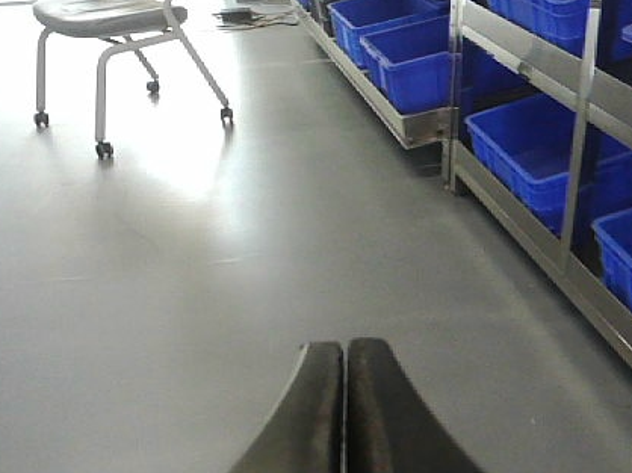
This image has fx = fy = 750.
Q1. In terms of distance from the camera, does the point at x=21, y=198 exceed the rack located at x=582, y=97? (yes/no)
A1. Yes.

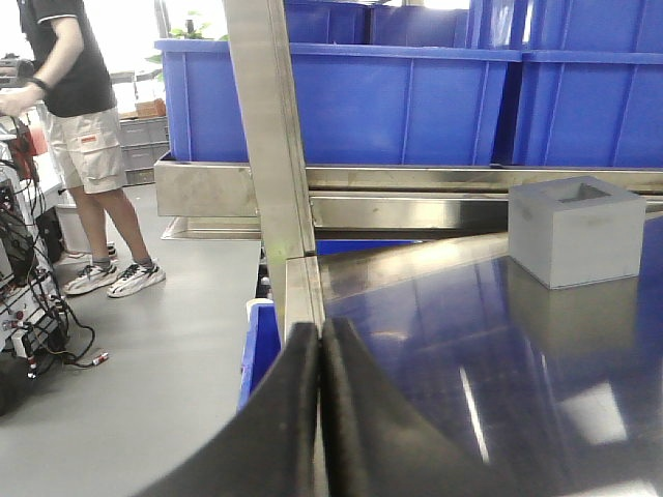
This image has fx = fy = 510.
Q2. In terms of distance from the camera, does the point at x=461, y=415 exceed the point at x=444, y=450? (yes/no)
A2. Yes.

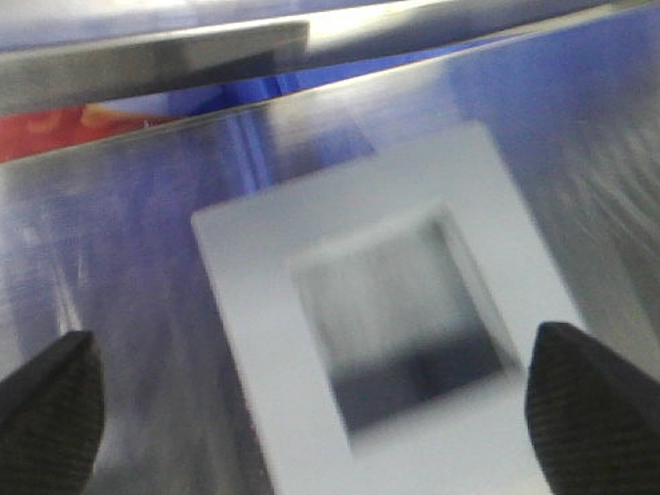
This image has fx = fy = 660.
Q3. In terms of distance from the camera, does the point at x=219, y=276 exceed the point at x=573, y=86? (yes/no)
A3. No.

